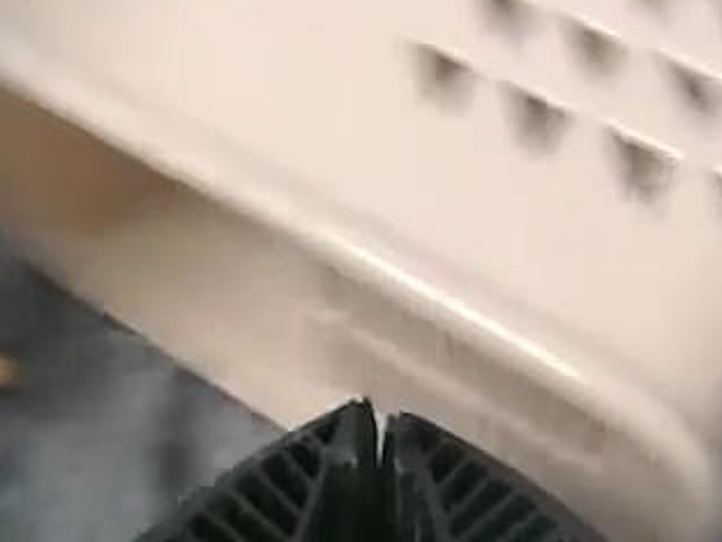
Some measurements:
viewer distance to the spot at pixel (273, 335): 0.199 m
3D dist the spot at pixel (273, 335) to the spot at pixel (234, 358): 0.008 m
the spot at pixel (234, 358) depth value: 0.197 m
